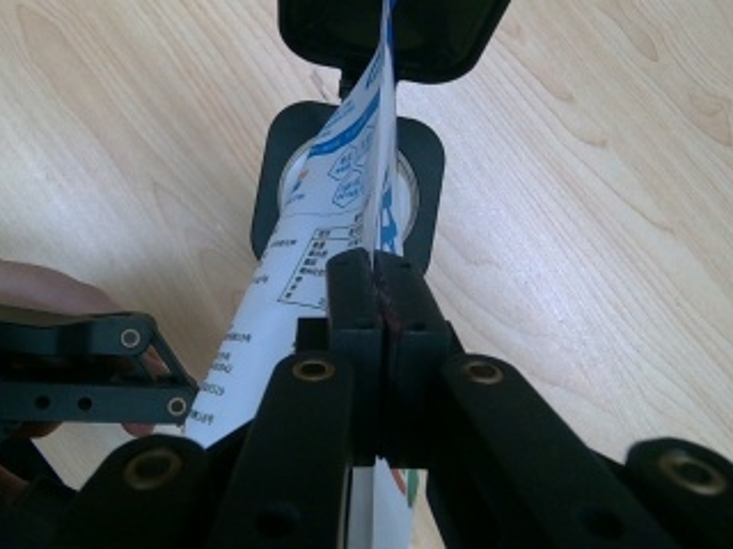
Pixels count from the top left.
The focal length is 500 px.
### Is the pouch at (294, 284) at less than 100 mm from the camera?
no

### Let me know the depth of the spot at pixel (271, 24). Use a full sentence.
The picture puts the spot at pixel (271, 24) at a depth of 281 mm.

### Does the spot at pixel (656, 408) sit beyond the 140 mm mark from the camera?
yes

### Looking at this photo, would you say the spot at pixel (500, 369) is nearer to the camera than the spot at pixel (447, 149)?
yes

